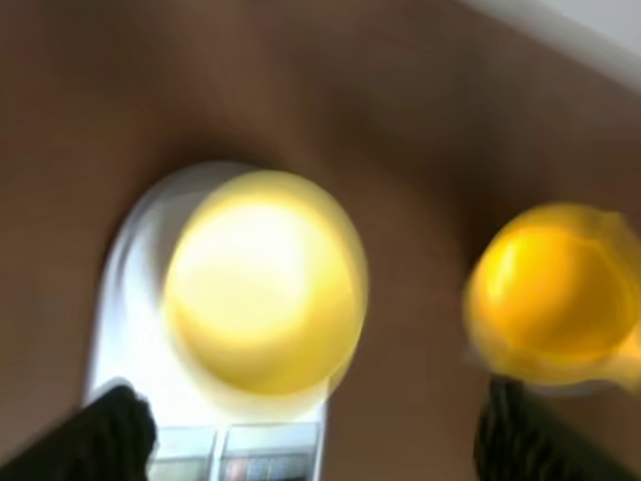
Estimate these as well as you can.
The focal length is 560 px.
Prompt: Is pixel x=298, y=436 nearer the camera than pixel x=467, y=426, or is it the reverse?
Response: pixel x=298, y=436

Prompt: Estimate the real-world distance between pixel x=467, y=426 and pixel x=298, y=436. Answer in m.
Response: 0.191

Prompt: How much more remote from the camera is pixel x=401, y=12 than pixel x=218, y=30? Answer in m.
Response: 0.119

Prompt: Which of pixel x=177, y=301 and pixel x=330, y=462 is at the front, depth-wise?
Response: pixel x=177, y=301

